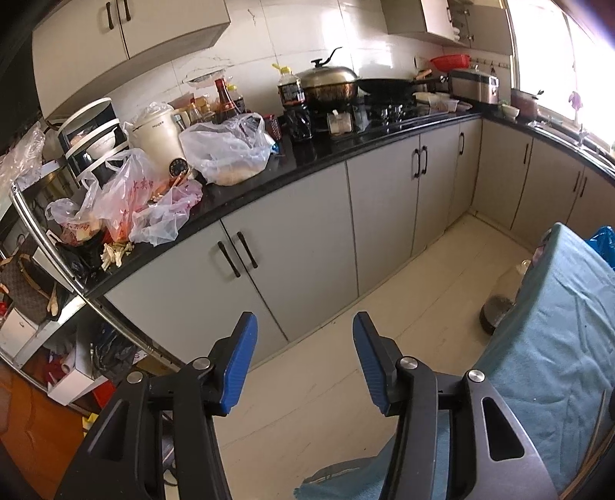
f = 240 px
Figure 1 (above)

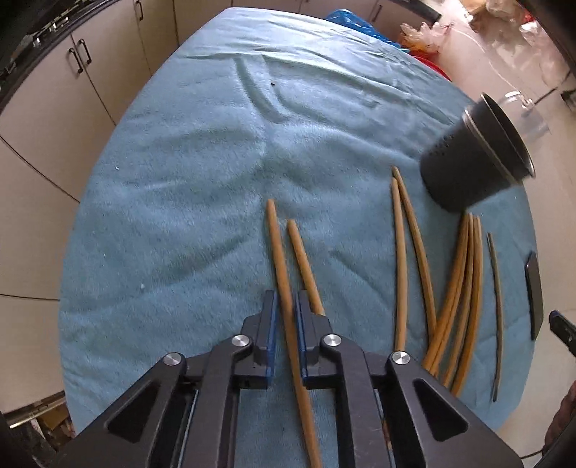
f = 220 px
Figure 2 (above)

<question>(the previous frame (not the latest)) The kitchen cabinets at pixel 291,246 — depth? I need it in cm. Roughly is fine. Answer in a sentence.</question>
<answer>The kitchen cabinets at pixel 291,246 appear at a camera distance of 72 cm.</answer>
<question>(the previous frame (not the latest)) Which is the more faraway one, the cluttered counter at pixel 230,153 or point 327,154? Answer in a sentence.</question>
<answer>Comparing how far the cluttered counter at pixel 230,153 and point 327,154 are from the camera, the farther is point 327,154.</answer>
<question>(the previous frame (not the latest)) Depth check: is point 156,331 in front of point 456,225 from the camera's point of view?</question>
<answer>Yes.</answer>
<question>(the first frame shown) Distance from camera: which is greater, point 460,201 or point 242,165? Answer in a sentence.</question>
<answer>Given point 460,201 and point 242,165, the farther one from the lens is point 460,201.</answer>
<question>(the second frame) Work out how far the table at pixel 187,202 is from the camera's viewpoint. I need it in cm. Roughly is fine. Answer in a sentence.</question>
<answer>The camera sees the table at pixel 187,202 at a depth of 13 cm.</answer>
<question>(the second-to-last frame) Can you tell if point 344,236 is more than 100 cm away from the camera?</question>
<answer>No.</answer>
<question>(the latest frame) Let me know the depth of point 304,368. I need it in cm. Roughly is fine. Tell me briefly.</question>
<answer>The distance from the camera to point 304,368 is 7 cm.</answer>
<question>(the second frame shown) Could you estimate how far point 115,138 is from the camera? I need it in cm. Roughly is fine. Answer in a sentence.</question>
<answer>Relative to the camera, point 115,138 sits at a depth of 13 cm.</answer>
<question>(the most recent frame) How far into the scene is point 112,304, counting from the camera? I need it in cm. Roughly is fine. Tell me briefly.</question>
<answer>Looking through the camera, point 112,304 is about 10 cm away.</answer>
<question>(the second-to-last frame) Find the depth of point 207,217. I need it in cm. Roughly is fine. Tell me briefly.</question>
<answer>Measured from the camera, point 207,217 is 52 cm away.</answer>
